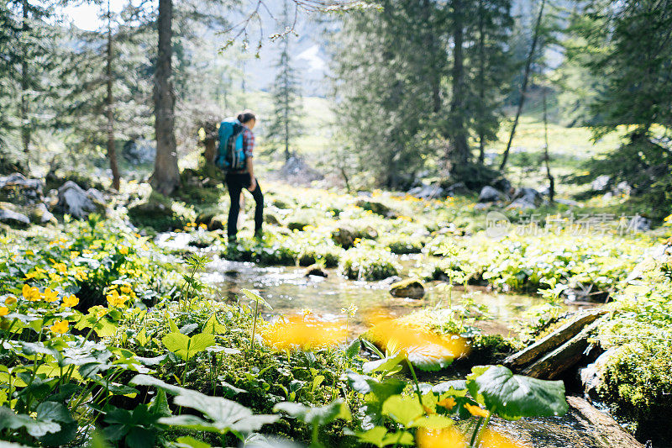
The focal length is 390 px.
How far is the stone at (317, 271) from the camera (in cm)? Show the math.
Endpoints: (304, 273), (328, 275)
Actual span ≈ 38.6 cm
Span in pixels = √((328 − 304)² + (275 − 273)²) = 24 px
Depth = focal length × actual span / span in pixels = 390 × 38.6 / 24 = 627.2 cm
